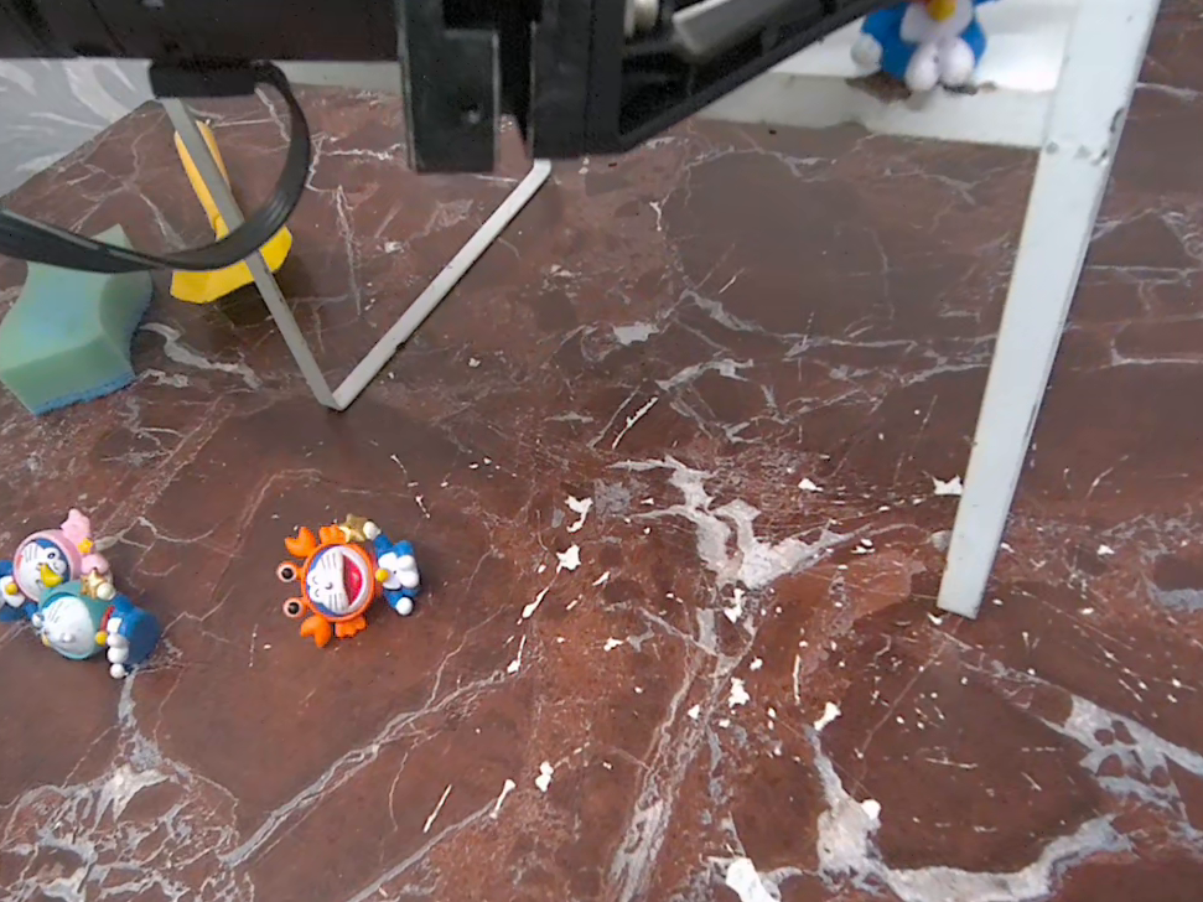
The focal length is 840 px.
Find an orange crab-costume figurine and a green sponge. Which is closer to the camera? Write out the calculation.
Orange crab-costume figurine: at (348, 568), depth ≈ 30.9 cm
Green sponge: at (60, 351), depth ≈ 43.1 cm
Compare the depths: 30.9 < 43.1
Closer: orange crab-costume figurine
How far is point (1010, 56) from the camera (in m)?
0.165
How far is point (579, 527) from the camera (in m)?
0.330
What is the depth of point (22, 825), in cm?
29.7
